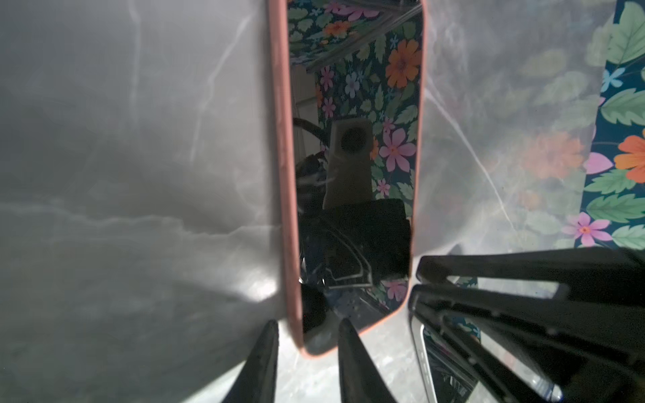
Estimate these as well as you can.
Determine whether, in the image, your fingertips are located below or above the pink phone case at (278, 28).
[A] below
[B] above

A

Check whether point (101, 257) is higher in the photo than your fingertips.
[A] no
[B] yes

B

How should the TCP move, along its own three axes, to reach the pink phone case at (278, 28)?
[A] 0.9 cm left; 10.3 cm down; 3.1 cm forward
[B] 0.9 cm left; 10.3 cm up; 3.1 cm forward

B

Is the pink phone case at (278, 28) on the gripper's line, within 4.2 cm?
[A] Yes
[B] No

B

